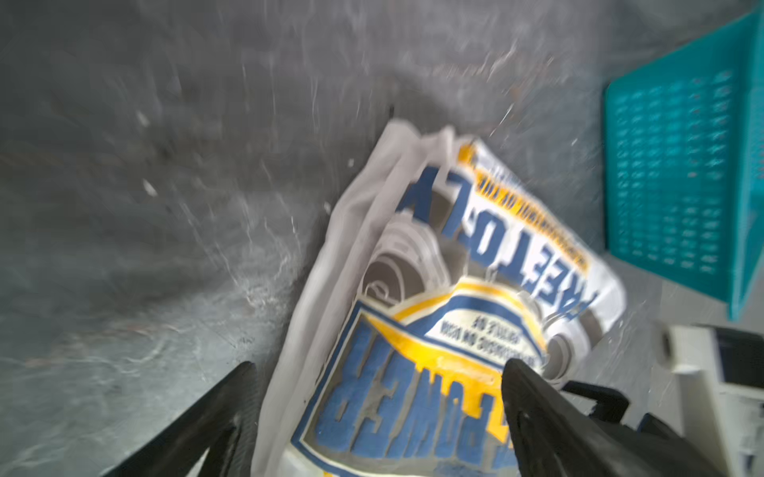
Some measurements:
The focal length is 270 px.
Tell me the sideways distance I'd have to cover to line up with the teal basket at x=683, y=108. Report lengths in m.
0.263 m right
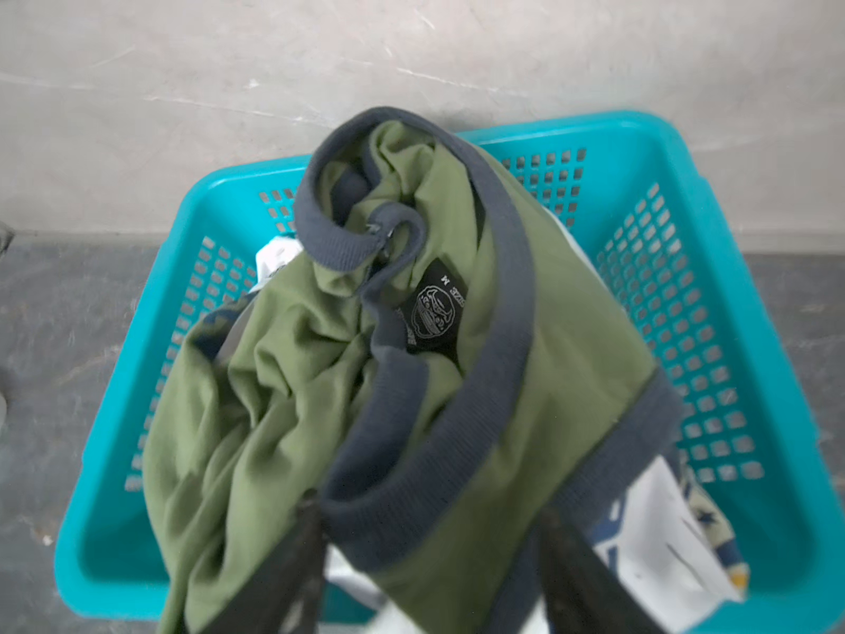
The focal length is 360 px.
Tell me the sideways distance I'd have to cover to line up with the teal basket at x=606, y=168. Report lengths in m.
0.122 m right
